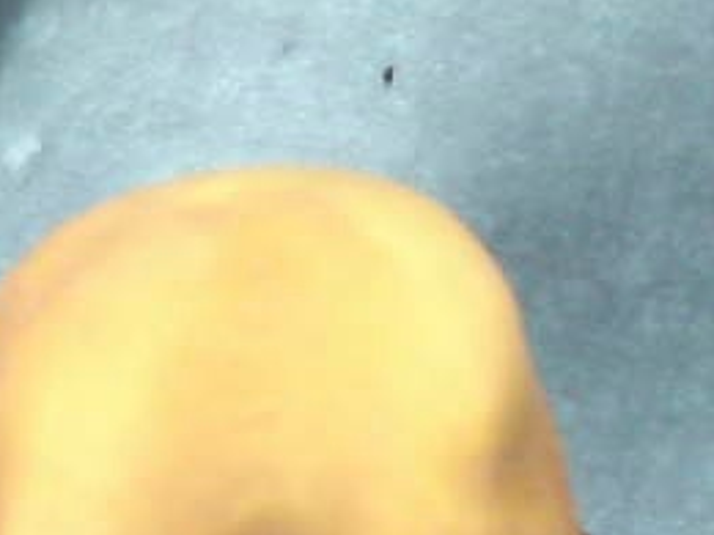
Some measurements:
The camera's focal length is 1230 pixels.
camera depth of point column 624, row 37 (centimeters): 29
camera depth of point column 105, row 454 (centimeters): 8
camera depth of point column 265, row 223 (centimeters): 9
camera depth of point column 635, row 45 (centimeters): 29
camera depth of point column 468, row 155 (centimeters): 28
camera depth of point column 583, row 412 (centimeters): 27
